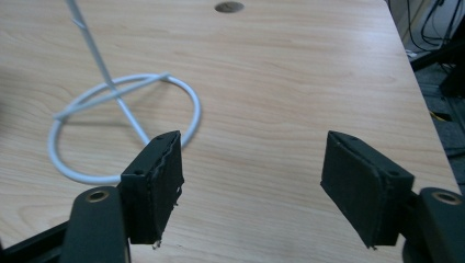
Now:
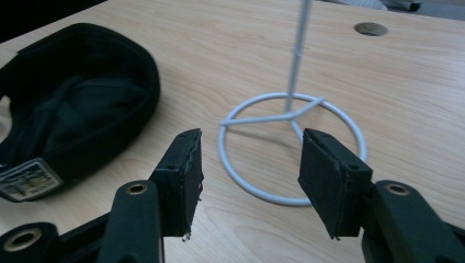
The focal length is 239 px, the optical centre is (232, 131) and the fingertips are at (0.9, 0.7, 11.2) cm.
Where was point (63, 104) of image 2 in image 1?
out of view
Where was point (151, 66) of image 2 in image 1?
out of view
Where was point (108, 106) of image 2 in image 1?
out of view
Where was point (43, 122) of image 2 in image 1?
out of view
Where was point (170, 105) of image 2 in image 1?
[2, 110]
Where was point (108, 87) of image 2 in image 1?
out of view
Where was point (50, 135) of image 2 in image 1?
out of view
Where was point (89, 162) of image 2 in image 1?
out of view
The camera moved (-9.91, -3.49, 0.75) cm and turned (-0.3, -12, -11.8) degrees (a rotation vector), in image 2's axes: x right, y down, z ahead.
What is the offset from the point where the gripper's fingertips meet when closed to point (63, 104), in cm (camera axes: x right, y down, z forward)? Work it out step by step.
In image 1: out of view, so can't triangulate
Estimated depth ≈ 23.9 cm
Right of the camera ≈ -17.1 cm
Down from the camera ≈ -2.7 cm
Offset = (right, down, depth) - fingertips = (-17.1, -2.7, 23.9) - (0.9, 0.7, 11.2) = (-18.0, -3.4, 12.7) cm
Between the fingers? no
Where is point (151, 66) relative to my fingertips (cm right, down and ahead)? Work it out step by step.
In image 1: out of view, so can't triangulate
Estimated depth ≈ 25.2 cm
Right of the camera = (x - centre x) × depth / focal length = (151 - 232) × 25.2 / 239 = -8.5 cm
Down from the camera = (y - centre y) × depth / focal length = (66 - 131) × 25.2 / 239 = -6.9 cm
Offset = (right, down, depth) - fingertips = (-8.5, -6.9, 25.2) - (0.9, 0.7, 11.2) = (-9.4, -7.6, 14.0) cm
Between the fingers? no
